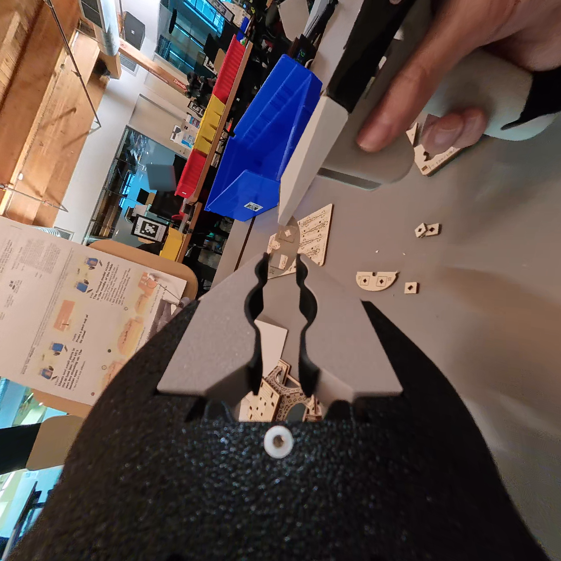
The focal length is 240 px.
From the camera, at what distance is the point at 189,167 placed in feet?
5.422

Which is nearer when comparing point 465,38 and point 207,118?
point 465,38

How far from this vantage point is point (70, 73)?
4.542 m

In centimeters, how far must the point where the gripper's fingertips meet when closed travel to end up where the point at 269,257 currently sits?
1.3

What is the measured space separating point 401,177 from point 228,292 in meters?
0.111

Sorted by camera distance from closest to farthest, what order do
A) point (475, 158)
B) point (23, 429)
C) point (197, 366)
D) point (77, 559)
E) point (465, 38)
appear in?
point (77, 559) → point (197, 366) → point (465, 38) → point (475, 158) → point (23, 429)

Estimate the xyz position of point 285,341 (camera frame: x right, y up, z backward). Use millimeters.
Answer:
(7, -81, -313)

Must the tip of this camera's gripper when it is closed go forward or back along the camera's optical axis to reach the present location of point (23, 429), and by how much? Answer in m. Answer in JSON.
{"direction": "forward", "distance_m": 1.241}

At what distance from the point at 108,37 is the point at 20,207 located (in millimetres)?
3502

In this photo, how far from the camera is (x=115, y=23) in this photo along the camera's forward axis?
4163 mm

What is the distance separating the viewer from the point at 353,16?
456 mm

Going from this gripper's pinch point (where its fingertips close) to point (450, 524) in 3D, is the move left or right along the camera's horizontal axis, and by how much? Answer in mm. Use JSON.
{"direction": "right", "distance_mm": 29}

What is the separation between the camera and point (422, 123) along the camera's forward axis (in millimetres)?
228

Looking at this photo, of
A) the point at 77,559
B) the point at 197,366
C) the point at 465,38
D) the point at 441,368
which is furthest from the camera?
the point at 441,368

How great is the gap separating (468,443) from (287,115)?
1.882ft

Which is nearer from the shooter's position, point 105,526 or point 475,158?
point 105,526

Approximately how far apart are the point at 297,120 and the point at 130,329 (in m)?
0.489

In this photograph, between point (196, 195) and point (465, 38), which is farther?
point (196, 195)

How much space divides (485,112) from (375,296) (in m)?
0.142

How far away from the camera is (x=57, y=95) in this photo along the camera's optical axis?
4.462 meters

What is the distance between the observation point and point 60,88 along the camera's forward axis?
444.9 centimetres

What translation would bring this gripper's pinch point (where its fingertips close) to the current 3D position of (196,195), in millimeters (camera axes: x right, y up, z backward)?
(-594, 585, -1511)

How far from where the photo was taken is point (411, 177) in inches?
8.91

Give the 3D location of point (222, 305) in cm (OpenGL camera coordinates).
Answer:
(-2.3, -1.0, -9.4)

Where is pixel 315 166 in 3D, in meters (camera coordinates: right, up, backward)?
(0.018, 0.059, -0.121)

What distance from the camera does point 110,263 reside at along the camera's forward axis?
471mm

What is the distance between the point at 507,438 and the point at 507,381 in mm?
29
